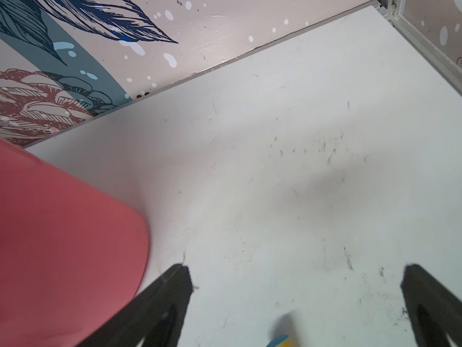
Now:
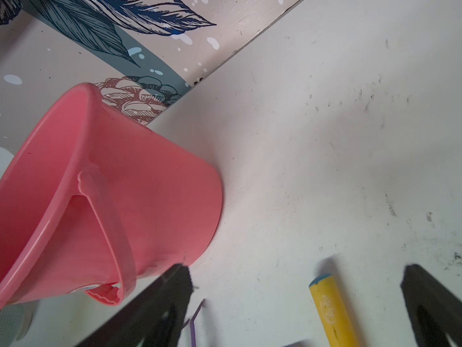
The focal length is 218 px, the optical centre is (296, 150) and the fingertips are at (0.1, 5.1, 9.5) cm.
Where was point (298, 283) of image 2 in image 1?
[249, 346]
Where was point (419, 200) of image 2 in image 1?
[373, 255]
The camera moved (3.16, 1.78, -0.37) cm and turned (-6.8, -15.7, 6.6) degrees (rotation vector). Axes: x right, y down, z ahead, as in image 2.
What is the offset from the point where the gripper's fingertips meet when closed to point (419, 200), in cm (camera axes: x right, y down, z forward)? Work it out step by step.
Same point in image 1: (373, 255)
Lens distortion: small
Without the rotation = (373, 255) rotated by (6.8, 15.7, -6.6) degrees = (455, 224)
Shift in x = 455 − 419 = 36 px
Pixels from centre = 455 − 296 = 159 px
Depth = (focal length × move right − pixels from centre × move ahead) ÷ shift = (218 × 3.16 − 159 × (-0.37)) ÷ 36 = (688.88 − (-58.83)) ÷ 36 = 747.71 ÷ 36 = 20.8 cm
Right of the camera ≈ 11.7 cm
Down from the camera ≈ 4.5 cm
From the fingertips = (right, down, depth) − fingertips = (11.7, 4.5, 20.8) − (0.1, 5.1, 9.5) = (11.6, -0.6, 11.3) cm
Between the fingers? no
